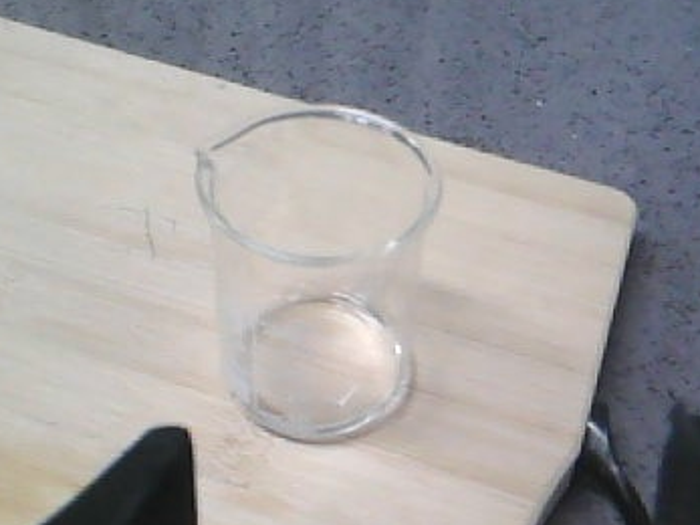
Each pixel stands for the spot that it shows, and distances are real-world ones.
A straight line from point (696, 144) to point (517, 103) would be 3 inches long.
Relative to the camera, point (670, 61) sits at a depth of 15 inches.
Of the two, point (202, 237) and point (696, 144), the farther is point (696, 144).
